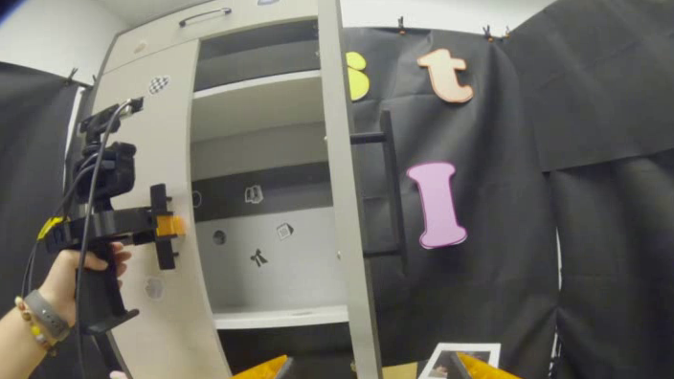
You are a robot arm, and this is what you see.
**Question:** Is point [505, 228] nearer the camera than point [348, 370], or is it the reverse?
**Answer:** point [348, 370]

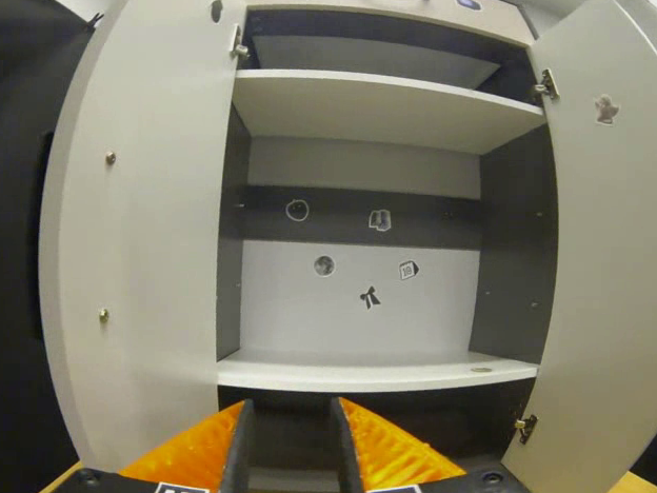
**Question:** Is point [536, 164] nearer the camera than point [442, 186], or is it the reverse?
**Answer:** point [536, 164]

